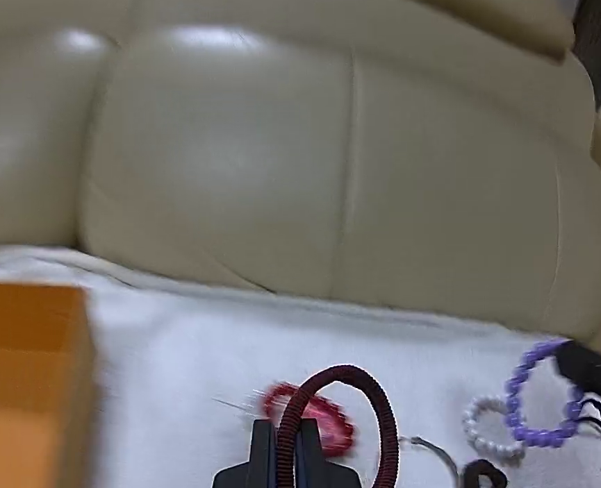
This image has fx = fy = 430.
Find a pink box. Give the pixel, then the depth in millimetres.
no pink box in view

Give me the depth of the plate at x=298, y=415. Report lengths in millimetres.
no plate visible

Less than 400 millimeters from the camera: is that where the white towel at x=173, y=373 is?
yes

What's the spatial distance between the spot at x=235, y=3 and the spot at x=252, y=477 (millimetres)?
513 millimeters

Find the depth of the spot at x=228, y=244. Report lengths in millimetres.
366 millimeters

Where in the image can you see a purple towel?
not in frame

